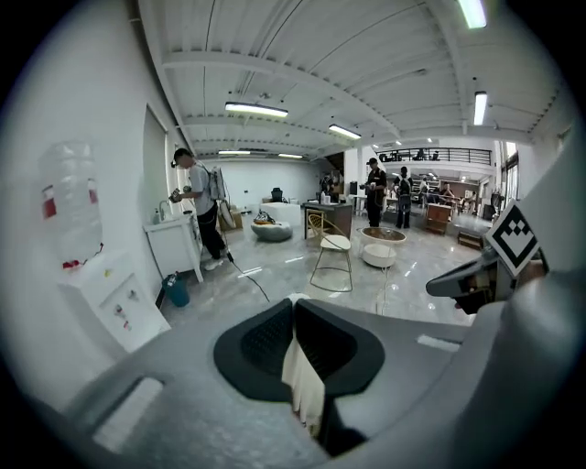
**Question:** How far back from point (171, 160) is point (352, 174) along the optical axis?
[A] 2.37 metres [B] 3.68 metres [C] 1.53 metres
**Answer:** A

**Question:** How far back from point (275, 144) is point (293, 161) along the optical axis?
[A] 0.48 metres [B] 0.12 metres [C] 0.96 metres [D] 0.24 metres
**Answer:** C

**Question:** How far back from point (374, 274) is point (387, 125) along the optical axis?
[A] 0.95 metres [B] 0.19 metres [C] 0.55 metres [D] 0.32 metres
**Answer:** A

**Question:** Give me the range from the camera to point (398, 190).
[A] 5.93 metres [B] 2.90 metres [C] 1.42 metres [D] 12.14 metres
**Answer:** B

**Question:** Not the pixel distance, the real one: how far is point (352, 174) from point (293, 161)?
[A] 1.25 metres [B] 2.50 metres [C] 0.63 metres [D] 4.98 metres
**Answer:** B

